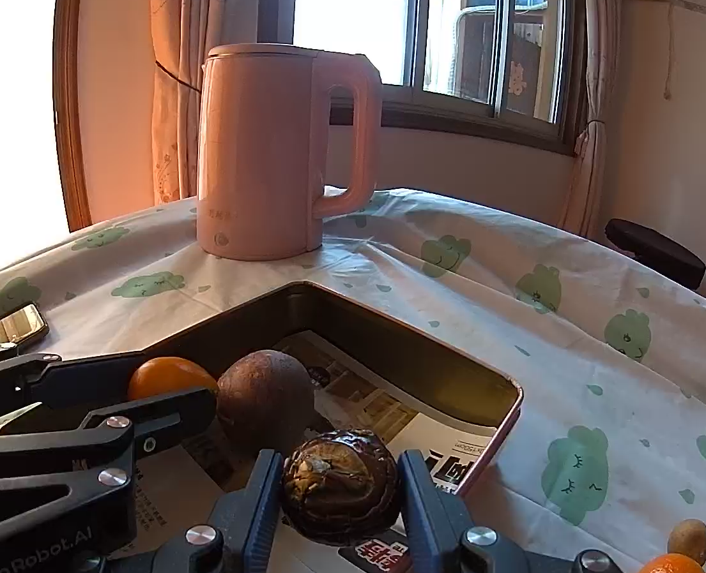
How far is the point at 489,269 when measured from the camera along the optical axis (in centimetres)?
35.4

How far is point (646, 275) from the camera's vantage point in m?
0.299

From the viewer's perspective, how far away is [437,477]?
0.533 feet

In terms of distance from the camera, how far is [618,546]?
12.7cm

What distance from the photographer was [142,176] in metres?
0.899

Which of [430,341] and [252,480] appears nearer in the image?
[252,480]

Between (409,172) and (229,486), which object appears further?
(409,172)

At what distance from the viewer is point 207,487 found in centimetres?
15.2

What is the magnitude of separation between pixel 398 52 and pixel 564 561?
155.2 cm

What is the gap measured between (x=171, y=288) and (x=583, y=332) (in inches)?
14.06

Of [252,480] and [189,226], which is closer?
[252,480]

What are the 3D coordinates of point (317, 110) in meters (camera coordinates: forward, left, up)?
(0.346, 0.032, 0.169)

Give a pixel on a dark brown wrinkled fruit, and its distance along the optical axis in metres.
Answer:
(340,483), 0.094 metres

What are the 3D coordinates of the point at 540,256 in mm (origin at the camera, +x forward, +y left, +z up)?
(338, -175, 34)

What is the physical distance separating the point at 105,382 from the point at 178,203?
39.4cm

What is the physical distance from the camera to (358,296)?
32.0cm

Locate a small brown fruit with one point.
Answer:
(689,539)

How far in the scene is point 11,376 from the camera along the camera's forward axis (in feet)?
0.341

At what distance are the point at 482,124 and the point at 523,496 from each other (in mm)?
1617
